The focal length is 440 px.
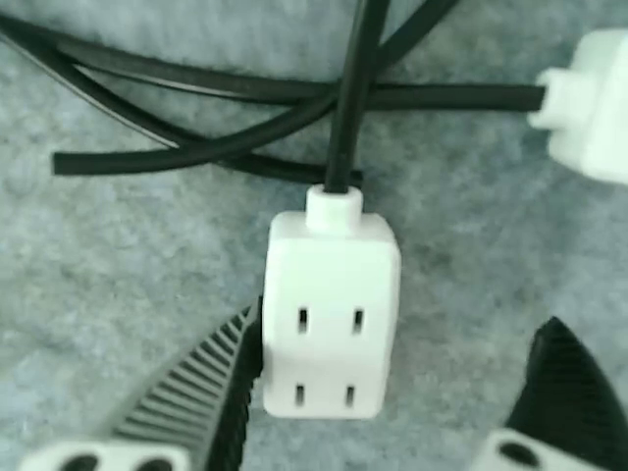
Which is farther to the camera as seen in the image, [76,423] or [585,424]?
[76,423]

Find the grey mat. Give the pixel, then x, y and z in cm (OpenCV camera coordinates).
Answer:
(118, 275), at (-5.0, 1.0, 11.5)

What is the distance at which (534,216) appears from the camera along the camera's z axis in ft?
0.364

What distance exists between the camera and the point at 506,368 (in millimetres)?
130

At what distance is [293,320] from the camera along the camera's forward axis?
0.096 m

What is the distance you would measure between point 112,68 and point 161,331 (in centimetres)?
6.8

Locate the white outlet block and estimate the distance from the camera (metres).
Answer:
(329, 314), 0.095 metres

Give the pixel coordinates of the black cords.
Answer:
(196,147)

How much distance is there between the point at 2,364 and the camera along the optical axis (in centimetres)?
12.5

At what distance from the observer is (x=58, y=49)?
91mm

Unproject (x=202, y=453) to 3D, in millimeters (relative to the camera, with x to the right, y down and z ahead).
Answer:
(-18, 36, 73)

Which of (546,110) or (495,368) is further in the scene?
(495,368)

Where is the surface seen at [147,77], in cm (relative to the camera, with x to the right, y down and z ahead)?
(-3.5, -3.4, 9.4)

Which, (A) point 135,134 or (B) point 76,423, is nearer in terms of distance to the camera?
(A) point 135,134

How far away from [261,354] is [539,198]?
78 millimetres

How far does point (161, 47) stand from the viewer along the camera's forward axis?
9.4 cm

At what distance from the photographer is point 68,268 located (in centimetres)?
11.4

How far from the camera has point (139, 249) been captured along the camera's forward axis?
0.112 metres

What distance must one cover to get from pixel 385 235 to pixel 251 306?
4.2 cm

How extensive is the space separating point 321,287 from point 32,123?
0.074 metres
